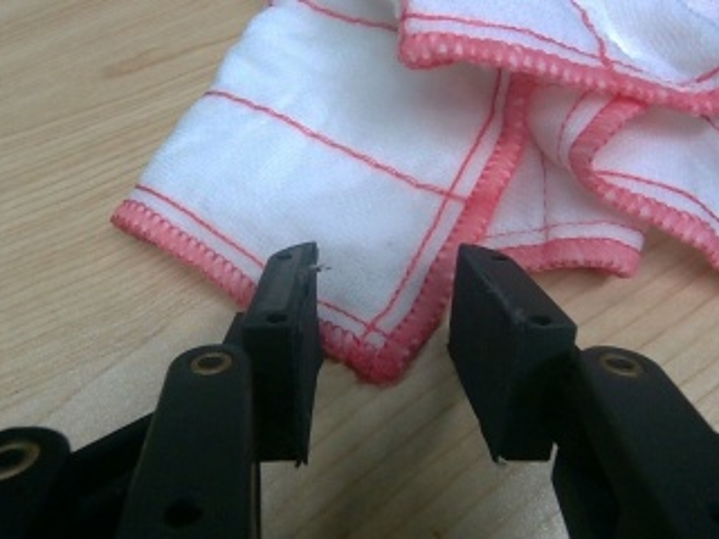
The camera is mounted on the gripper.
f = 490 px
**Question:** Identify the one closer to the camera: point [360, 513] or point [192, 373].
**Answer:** Pretty sure it's point [192, 373].

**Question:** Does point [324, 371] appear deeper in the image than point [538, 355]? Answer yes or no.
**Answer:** yes

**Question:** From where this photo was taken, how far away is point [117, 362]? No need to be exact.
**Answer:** Maybe 0.11 m.

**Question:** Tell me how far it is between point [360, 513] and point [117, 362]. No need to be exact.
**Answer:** Around 0.06 m.

